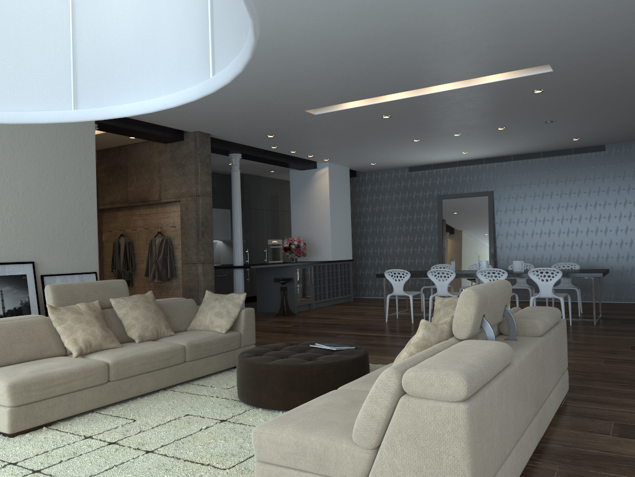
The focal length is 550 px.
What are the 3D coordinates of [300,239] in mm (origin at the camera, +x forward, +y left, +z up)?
(10917, 339, -18)

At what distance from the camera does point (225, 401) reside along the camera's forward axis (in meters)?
4.24

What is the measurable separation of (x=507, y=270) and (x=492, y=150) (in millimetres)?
2821

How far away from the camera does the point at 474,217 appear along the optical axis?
1168 cm

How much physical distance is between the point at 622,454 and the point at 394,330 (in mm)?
4779

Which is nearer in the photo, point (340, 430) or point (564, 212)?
point (340, 430)

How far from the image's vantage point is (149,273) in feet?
28.5

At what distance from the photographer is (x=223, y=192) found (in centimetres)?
1270

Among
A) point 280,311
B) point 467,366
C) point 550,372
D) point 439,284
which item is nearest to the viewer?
point 467,366

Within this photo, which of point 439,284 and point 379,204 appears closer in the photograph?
point 439,284

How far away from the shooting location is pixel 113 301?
4914 millimetres

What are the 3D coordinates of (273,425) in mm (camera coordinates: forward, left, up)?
(2466, 196, -836)

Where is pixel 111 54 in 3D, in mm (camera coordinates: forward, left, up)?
(808, 303, 270)

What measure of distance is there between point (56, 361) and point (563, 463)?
3.50m

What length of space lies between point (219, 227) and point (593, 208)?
25.5 ft

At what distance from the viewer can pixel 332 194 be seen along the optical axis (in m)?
11.6

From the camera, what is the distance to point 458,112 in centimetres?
760

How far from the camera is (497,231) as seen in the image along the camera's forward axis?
11.5 metres

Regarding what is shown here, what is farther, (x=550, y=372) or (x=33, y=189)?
(x=33, y=189)

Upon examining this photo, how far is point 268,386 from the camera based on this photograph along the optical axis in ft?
12.9

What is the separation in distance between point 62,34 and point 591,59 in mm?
5899

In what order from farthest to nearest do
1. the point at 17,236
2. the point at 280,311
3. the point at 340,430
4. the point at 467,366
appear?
the point at 280,311 → the point at 17,236 → the point at 340,430 → the point at 467,366

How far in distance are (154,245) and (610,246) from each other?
831 centimetres
